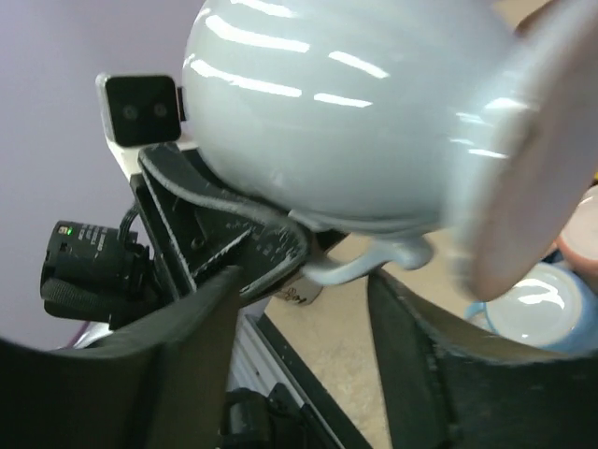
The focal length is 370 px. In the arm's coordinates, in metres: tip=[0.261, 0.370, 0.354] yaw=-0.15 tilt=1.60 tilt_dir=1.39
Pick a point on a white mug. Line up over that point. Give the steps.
White mug: at (391, 121)
Going straight down, the gripper lands at: (302, 274)
Gap right in the image ≈ 0.069 m
Gap up in the image ≈ -0.011 m, ignoring height (the point only appears above the landing spot because of the viewpoint)
Image right, in the arm's axes = (cos(yaw), sin(yaw)) = (cos(-0.15), sin(-0.15)) = (0.989, -0.149)
Image up, in the arm's axes = (-sin(yaw), cos(yaw)) = (0.149, 0.989)
Move = gap right × image right + gap up × image up = 0.069 × (0.989, -0.149) + (-0.011) × (0.149, 0.989) = (0.067, -0.021) m
New position = tip + move = (0.261, 0.370) + (0.067, -0.021) = (0.328, 0.349) m
Distance to move = √(0.067² + (-0.021)²) = 0.070 m
Already lined up (within 0.02 m)? 0.070 ≥ 0.02, so no
